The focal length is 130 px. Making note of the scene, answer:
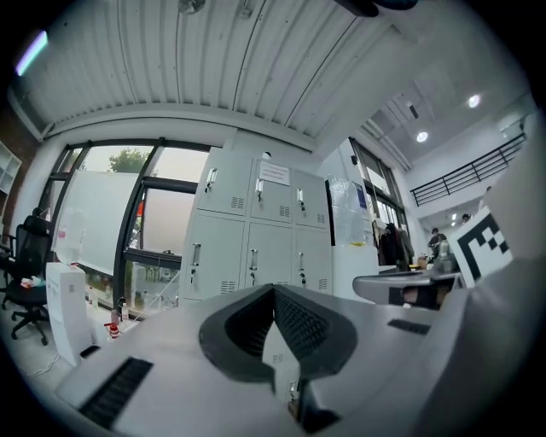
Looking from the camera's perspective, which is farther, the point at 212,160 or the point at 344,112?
the point at 344,112

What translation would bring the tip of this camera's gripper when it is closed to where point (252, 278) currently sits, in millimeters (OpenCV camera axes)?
(-113, 250, 520)

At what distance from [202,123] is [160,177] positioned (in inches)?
34.56

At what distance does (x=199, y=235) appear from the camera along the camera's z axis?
599mm

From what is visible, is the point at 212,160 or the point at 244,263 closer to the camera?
the point at 244,263

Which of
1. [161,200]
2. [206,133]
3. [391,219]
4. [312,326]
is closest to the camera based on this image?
[312,326]

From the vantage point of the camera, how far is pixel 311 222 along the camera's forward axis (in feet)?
2.82

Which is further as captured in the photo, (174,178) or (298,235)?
(174,178)

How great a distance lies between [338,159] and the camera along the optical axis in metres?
2.00

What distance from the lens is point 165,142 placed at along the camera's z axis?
1.42 m

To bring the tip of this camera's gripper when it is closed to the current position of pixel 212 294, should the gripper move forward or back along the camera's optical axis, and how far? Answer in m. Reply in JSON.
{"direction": "forward", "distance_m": 0.431}

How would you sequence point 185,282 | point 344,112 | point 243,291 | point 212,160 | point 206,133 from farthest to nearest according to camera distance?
1. point 206,133
2. point 344,112
3. point 212,160
4. point 185,282
5. point 243,291

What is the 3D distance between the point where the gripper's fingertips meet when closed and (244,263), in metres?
0.58

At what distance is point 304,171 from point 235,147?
0.94 metres

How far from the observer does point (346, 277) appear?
2.500ft

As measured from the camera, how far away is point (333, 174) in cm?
181.6

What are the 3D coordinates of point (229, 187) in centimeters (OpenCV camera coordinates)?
(-25.0, -19.4, 72.6)

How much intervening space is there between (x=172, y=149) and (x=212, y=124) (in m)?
0.73

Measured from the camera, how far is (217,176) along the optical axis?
0.72 metres

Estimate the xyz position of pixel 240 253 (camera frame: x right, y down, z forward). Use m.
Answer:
(-0.167, 0.175, 0.646)

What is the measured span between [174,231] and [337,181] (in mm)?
1827

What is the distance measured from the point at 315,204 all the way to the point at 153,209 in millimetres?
1790

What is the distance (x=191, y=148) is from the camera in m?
1.53

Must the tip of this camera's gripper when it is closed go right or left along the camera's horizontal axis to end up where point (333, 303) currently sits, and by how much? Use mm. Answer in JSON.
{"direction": "right", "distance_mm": 33}

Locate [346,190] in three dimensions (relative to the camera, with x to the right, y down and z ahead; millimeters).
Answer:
(734, -292, 1152)

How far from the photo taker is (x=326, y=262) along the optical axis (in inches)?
32.05

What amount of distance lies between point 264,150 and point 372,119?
13.156 ft
